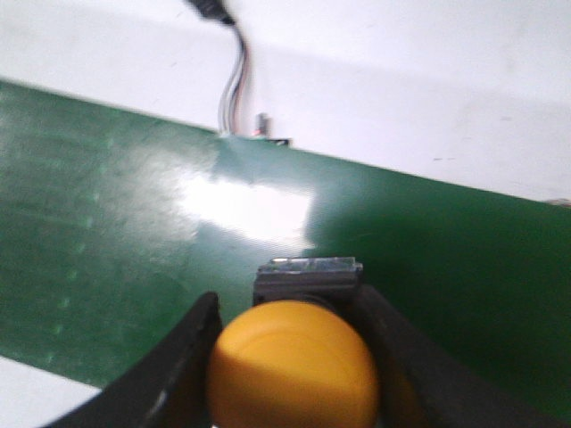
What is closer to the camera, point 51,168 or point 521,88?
point 51,168

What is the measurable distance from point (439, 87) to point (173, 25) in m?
0.19

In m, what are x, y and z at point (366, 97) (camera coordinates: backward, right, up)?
(-0.297, 0.056, 0.072)

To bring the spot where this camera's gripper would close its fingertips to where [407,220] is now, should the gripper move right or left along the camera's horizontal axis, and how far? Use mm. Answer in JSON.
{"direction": "right", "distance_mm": 59}

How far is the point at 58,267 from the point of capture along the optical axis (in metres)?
0.24

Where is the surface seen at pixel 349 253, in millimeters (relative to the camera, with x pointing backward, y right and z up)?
(-221, 33, -25)

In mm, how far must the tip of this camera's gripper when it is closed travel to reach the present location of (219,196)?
126

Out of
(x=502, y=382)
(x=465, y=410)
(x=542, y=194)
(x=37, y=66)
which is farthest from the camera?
(x=37, y=66)

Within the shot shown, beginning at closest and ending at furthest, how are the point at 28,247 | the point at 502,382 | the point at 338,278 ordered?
the point at 338,278
the point at 502,382
the point at 28,247

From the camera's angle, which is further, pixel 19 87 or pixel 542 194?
pixel 542 194

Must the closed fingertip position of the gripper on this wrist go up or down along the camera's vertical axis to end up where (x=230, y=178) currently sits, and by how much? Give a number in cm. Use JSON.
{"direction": "up", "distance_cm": 4.5}

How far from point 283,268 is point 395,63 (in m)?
0.22

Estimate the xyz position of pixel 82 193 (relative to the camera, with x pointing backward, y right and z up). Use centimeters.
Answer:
(-24.3, -11.0, 0.6)

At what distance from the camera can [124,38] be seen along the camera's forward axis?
0.32 metres

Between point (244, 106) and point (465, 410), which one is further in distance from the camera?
point (244, 106)

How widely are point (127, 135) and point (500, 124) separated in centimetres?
22.9

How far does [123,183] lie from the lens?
0.785ft

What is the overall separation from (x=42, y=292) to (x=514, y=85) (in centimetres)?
31.0

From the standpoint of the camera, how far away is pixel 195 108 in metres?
0.31

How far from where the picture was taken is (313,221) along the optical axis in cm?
22.4

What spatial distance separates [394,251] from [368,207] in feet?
0.08

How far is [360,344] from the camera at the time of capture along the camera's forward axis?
90mm

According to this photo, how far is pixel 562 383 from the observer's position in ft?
0.68

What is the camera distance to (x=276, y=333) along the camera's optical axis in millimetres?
87

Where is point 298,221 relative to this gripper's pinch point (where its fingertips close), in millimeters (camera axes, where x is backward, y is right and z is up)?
(-109, 5, 23)

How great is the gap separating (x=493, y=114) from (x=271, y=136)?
0.477 feet

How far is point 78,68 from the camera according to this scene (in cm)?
32.5
